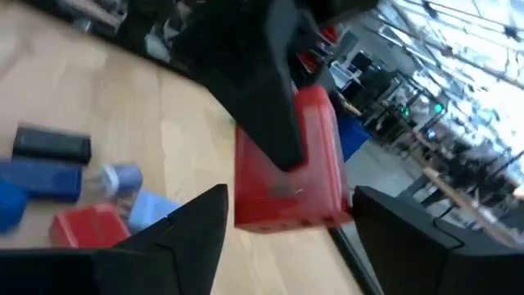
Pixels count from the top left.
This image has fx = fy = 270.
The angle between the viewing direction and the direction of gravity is 65 deg.
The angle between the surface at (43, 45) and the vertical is 90 deg.
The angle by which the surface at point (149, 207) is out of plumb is 89 deg.
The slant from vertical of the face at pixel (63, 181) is 86 deg.
